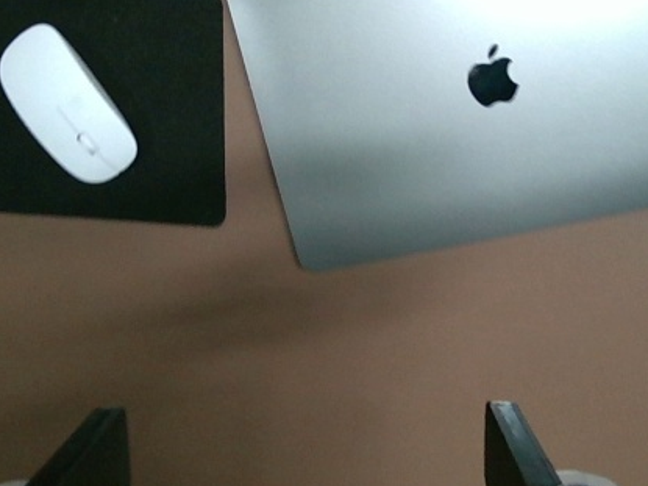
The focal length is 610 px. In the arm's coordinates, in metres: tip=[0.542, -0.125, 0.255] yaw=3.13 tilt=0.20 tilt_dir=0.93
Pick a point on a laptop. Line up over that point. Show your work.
Laptop: pixel (508, 61)
Where the gripper would land: (377, 188)
Gap right in the picture ≈ 0.083 m
Gap up in the picture ≈ 0.083 m
Picture right, in the arm's axes = (cos(yaw), sin(yaw)) = (cos(3.13), sin(3.13)) = (-1.000, 0.012)
Picture up, in the arm's axes = (-sin(yaw), cos(yaw)) = (-0.012, -1.000)
Move = gap right · picture right + gap up · picture up = 0.083 · (-1.000, 0.012) + 0.083 · (-0.012, -1.000) = (-0.084, -0.082) m
New position = tip + move = (0.542, -0.125) + (-0.084, -0.082) = (0.458, -0.207) m
Distance to move = √((-0.084)² + (-0.082)²) = 0.117 m
Lined up before the move (within 0.02 m)? 0.117 ≥ 0.02, so no
